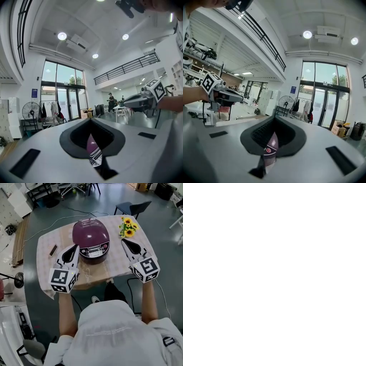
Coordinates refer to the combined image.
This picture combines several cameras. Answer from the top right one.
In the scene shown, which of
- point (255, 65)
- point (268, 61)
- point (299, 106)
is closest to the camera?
point (268, 61)

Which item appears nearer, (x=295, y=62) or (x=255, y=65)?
(x=255, y=65)

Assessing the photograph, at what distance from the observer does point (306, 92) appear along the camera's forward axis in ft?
9.981

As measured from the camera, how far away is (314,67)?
9.927ft

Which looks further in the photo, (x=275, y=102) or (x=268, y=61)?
(x=275, y=102)

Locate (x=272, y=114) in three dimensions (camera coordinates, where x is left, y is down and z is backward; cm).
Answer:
(12.1, 136.5, -312.2)

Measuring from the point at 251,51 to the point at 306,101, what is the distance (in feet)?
10.824

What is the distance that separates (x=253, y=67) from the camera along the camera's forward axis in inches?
104.78

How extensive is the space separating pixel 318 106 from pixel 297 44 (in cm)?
471.6

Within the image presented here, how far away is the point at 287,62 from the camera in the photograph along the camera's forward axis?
12.707 ft

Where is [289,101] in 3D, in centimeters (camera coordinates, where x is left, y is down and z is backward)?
(-89.4, 61.9, -318.0)

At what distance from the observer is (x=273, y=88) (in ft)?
13.100

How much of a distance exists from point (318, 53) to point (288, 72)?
250.8 cm

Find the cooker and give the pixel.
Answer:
(269, 146)

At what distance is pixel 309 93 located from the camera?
2.955 m

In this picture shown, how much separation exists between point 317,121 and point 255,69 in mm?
5035

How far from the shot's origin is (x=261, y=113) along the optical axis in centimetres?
349.9

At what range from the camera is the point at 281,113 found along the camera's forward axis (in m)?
3.178
